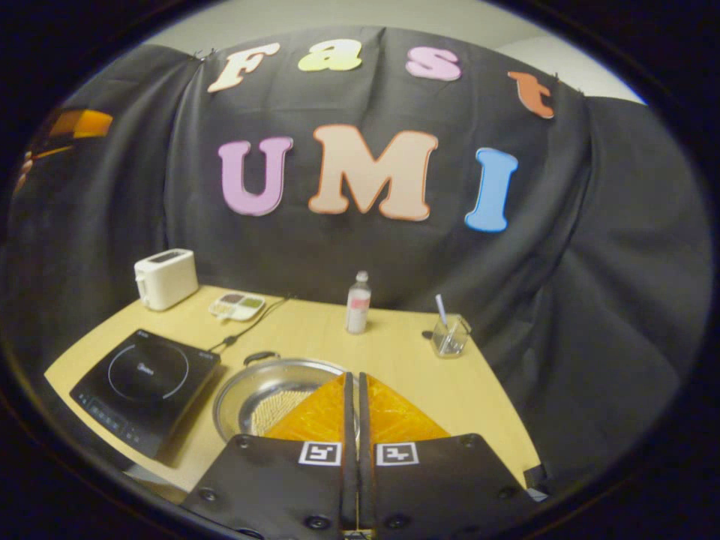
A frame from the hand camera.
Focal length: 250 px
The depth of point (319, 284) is 810 mm.
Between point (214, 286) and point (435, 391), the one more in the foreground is point (435, 391).
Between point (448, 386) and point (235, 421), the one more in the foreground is point (235, 421).
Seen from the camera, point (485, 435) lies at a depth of 306 mm.
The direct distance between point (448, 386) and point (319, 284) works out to 543 mm.
